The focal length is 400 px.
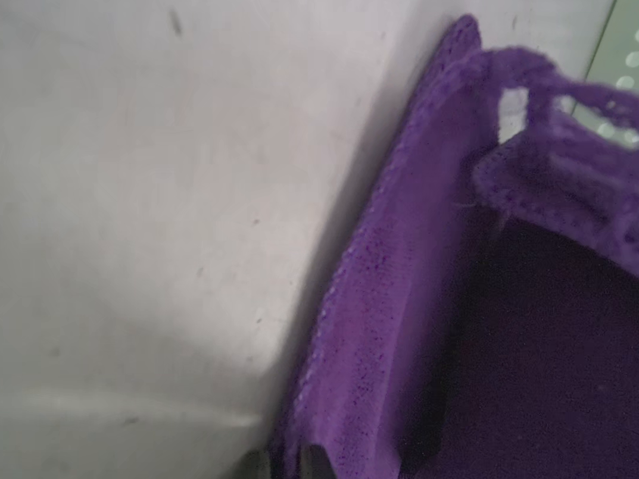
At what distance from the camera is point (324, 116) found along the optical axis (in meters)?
0.07

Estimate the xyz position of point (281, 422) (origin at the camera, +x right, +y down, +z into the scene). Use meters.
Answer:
(-0.009, 0.039, 0.092)

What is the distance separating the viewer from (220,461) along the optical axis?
84 mm

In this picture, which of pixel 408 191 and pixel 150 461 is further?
pixel 408 191

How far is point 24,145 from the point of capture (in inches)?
1.39

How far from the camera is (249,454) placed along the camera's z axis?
3.39 inches

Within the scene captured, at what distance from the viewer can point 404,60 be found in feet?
0.28

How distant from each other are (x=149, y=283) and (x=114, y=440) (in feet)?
0.08

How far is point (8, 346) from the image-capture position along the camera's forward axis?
1.56 inches

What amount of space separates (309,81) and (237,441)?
0.07 meters

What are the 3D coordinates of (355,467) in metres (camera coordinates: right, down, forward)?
(0.009, 0.060, 0.116)

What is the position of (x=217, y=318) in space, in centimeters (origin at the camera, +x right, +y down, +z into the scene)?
(-1.8, 1.3, 6.8)

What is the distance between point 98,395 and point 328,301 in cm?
4.8

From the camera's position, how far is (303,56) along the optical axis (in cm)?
6.2

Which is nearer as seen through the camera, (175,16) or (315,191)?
(175,16)

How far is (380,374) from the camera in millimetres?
112

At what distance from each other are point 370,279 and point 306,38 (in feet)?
0.17

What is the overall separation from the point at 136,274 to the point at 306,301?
4.7cm

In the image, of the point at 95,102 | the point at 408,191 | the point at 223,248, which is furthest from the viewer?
the point at 408,191

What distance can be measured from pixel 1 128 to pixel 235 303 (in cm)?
4.5

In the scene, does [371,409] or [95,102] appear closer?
[95,102]

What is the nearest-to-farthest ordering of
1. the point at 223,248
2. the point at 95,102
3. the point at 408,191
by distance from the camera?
the point at 95,102 < the point at 223,248 < the point at 408,191

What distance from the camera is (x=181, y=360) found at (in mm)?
64
